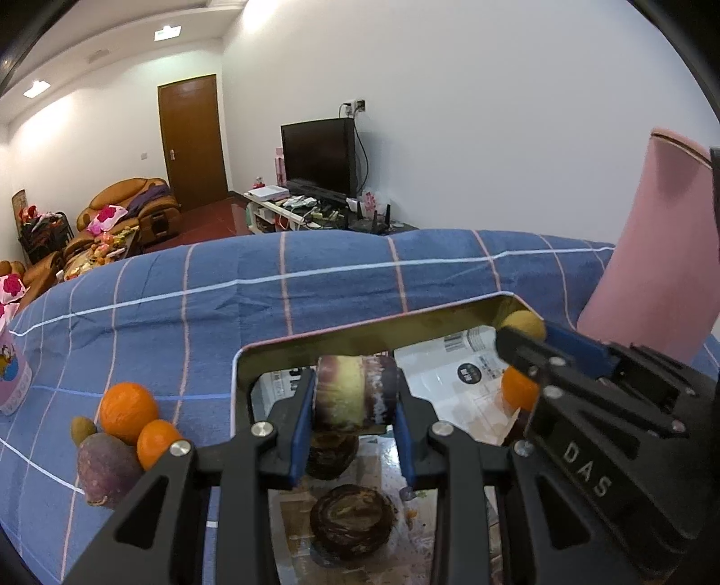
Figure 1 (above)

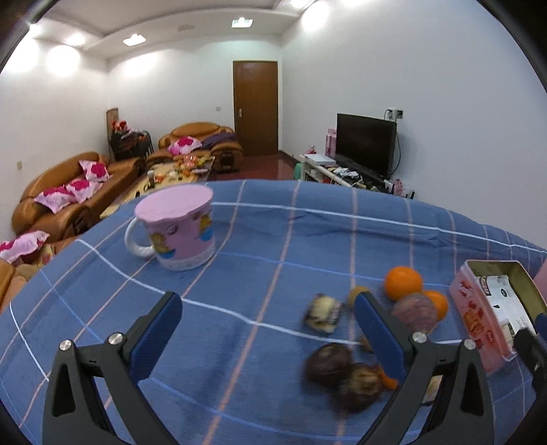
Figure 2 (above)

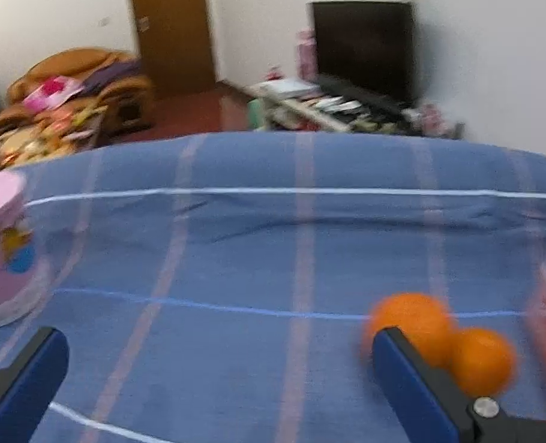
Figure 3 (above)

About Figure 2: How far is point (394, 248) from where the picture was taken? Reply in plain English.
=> The camera is 0.253m from point (394, 248).
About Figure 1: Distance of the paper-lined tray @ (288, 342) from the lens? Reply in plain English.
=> Roughly 0.158m.
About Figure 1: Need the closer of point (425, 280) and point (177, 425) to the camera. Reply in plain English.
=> The nearer one is point (177, 425).
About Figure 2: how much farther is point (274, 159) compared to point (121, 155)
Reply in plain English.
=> Around 1.067m deeper.
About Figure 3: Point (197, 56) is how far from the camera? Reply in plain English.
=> Depth: 3.904m.
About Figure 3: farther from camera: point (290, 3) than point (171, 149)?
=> yes
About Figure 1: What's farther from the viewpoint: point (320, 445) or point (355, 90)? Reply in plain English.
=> Point (355, 90) is farther.
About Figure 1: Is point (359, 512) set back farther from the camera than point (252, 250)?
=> no
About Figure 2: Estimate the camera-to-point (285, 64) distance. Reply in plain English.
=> Roughly 3.051m.
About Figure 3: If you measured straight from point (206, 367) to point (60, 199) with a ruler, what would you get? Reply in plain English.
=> Looks like 0.212m.
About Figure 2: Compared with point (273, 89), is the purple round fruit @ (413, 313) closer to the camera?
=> yes
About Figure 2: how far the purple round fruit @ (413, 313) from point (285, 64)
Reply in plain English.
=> Roughly 4.431m.
